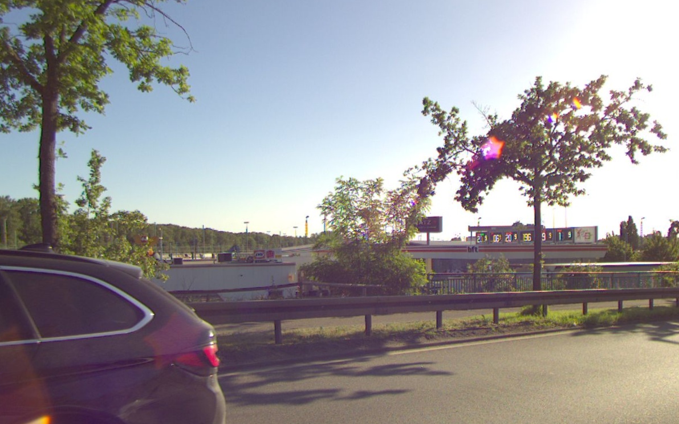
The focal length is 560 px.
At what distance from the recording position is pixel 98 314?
3181 mm

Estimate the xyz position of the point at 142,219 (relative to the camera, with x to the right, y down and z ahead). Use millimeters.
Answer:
(-4501, 163, 12595)

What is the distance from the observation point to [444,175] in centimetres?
1516

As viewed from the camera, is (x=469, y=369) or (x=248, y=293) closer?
(x=248, y=293)

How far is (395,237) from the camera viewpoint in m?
16.8

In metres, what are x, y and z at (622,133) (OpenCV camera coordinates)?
(7.35, -1.93, 15.27)

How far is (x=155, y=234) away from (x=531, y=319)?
28074 millimetres

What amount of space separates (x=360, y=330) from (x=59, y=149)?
596 cm

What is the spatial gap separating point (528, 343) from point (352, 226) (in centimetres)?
718

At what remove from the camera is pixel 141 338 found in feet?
9.54

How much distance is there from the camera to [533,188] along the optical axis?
15.2 m

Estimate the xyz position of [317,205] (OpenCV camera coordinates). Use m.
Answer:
(-0.68, -0.17, 17.07)

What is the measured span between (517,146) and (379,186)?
12.9 feet

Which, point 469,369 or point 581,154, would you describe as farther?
point 581,154

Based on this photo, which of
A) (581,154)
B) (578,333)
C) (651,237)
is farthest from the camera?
(651,237)

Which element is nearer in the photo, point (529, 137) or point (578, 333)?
point (578, 333)

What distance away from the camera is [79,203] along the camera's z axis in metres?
11.6

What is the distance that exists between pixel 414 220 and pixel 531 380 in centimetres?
940

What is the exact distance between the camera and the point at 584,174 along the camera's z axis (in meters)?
15.1

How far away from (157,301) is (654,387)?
638 cm

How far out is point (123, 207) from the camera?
37.4ft

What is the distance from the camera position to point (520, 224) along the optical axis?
42.2 m

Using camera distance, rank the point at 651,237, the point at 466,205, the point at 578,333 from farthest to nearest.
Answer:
1. the point at 651,237
2. the point at 466,205
3. the point at 578,333
